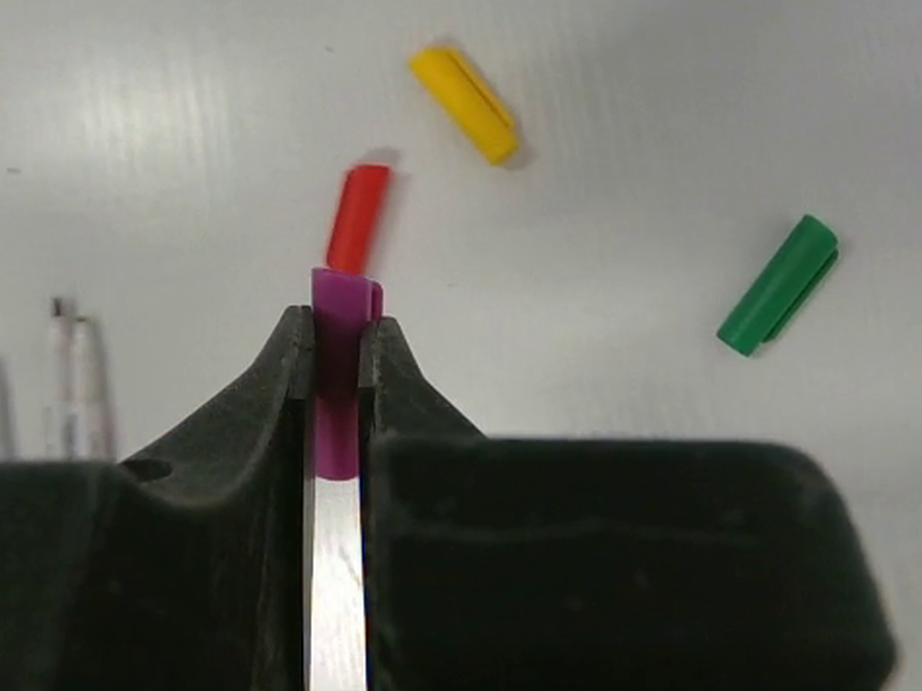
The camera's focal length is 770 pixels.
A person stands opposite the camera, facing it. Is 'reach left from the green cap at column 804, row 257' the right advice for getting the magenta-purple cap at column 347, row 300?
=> no
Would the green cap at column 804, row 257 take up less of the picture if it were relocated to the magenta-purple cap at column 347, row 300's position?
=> no
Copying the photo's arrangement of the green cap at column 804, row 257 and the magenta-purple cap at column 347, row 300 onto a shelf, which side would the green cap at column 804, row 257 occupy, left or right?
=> right
